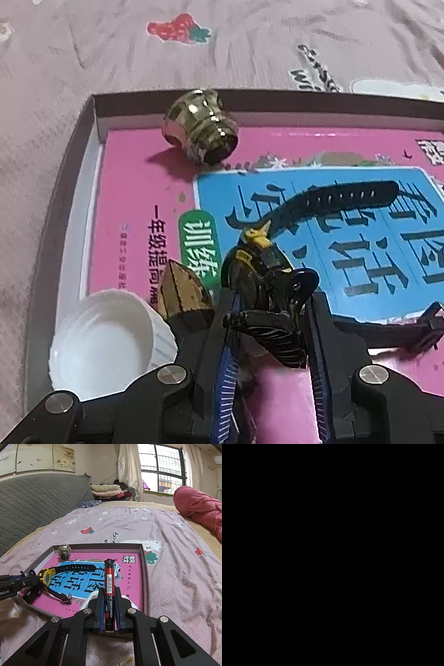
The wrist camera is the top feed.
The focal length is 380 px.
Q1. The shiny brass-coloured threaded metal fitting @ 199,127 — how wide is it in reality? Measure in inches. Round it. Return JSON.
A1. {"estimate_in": 2}

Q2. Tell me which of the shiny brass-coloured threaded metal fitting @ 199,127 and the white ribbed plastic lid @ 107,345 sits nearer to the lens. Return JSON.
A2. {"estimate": "white ribbed plastic lid"}

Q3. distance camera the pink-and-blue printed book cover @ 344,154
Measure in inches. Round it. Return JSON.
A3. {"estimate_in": 10}

